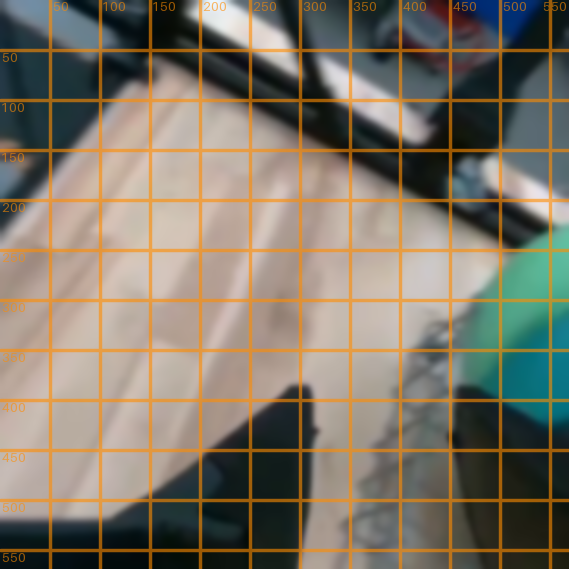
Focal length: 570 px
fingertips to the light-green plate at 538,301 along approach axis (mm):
316
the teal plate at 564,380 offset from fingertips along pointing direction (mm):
271
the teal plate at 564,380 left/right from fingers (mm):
right 159
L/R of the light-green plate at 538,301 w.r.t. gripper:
right
